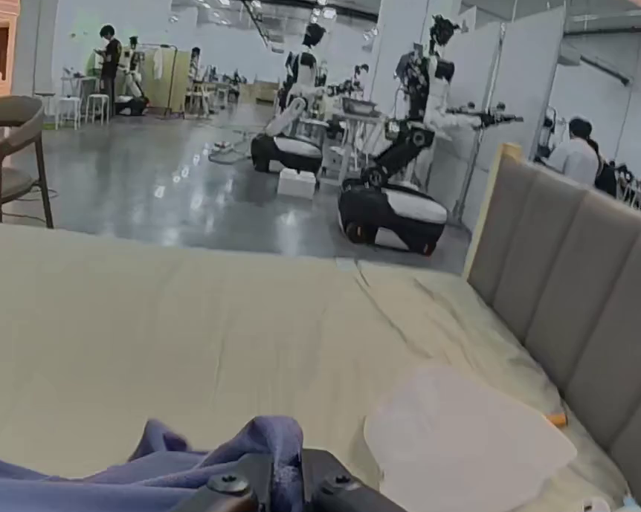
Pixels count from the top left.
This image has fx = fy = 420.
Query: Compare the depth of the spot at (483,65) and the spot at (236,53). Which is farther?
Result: the spot at (236,53)
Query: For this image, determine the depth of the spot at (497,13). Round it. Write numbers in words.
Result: six hundred thirty-three centimetres
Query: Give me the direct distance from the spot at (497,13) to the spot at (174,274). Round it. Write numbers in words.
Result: seven hundred eighty centimetres
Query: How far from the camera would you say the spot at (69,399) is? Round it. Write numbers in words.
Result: forty-eight centimetres
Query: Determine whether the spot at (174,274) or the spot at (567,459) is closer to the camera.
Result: the spot at (567,459)
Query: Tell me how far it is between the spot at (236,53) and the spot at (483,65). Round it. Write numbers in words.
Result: four hundred seventy-seven centimetres
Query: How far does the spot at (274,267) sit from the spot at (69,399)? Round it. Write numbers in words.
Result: fifty-eight centimetres
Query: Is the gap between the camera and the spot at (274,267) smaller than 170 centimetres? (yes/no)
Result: yes
